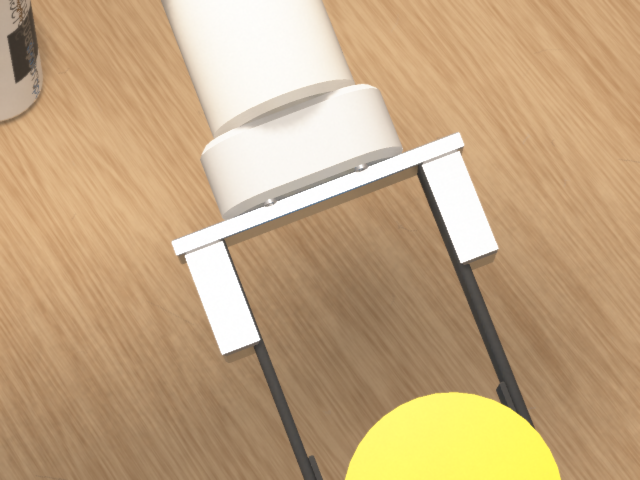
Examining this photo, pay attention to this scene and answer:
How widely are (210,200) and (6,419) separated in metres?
0.158

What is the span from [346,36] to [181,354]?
8.34 inches

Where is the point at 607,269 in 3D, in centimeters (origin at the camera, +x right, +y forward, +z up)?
(14.3, 117.9, -1.5)

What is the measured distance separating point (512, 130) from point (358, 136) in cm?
41.4

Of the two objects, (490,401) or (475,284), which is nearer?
(490,401)

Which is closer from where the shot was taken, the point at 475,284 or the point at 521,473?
the point at 521,473

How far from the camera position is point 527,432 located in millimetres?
732

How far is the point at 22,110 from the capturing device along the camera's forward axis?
4.017ft

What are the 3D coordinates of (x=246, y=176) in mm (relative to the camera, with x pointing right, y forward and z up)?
(-25, 819, 22)

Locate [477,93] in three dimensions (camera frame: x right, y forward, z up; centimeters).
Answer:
(8.3, 123.8, 7.7)

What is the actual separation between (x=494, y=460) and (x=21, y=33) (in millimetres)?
521

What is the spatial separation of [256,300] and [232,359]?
33.8cm

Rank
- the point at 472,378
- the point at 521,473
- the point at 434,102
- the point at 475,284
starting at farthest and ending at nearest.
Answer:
the point at 434,102, the point at 472,378, the point at 475,284, the point at 521,473

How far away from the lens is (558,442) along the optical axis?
44.33 inches

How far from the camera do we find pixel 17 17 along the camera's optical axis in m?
1.167

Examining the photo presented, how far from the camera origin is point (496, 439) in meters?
0.732

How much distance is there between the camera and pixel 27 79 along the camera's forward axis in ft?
3.969

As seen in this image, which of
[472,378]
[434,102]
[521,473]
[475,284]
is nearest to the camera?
[521,473]

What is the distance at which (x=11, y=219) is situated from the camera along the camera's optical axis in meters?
1.195

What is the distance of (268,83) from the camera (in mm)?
815

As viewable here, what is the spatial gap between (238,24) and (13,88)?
407mm

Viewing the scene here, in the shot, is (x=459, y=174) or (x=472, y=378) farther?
(x=472, y=378)

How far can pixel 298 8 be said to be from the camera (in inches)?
32.49
